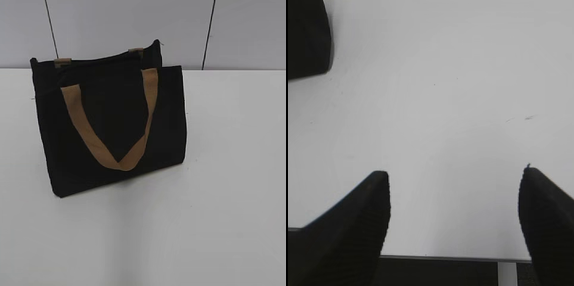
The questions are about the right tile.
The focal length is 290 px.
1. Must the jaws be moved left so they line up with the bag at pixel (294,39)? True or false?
True.
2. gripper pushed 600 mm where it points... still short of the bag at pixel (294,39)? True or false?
False.
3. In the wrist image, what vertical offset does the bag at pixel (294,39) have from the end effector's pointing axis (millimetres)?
Up 25 mm.
